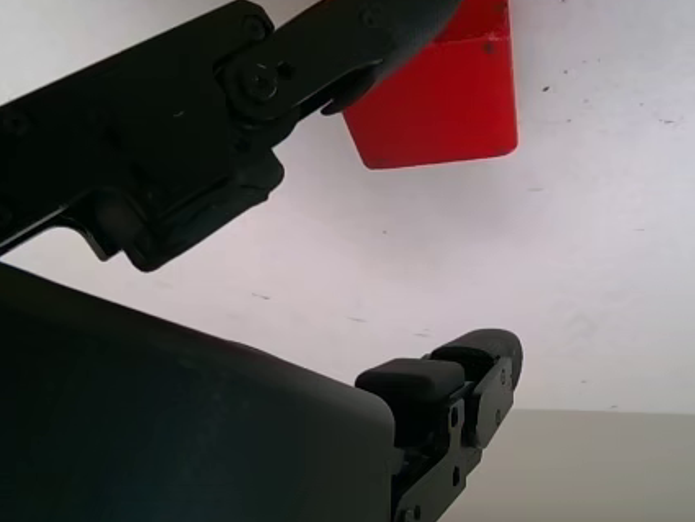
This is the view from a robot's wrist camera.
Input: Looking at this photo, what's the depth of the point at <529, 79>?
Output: about 22.2 cm
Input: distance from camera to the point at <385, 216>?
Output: about 30.9 cm
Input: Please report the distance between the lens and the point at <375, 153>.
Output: about 19.5 cm
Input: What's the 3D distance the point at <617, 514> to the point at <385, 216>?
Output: about 49.4 cm
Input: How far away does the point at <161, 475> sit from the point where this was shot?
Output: about 6.3 cm
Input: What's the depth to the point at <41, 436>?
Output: about 5.5 cm
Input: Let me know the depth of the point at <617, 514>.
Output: about 63.9 cm
